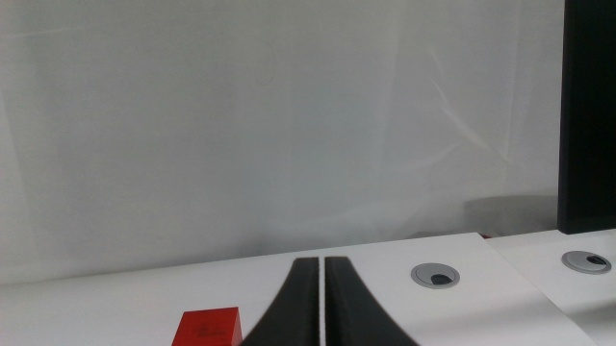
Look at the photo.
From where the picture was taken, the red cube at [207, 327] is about 38 centimetres away.
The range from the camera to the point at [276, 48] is 55 centimetres.
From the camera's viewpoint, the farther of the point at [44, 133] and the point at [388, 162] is the point at [388, 162].
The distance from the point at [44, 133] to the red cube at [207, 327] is 33 centimetres.
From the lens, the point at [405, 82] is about 60 centimetres away.
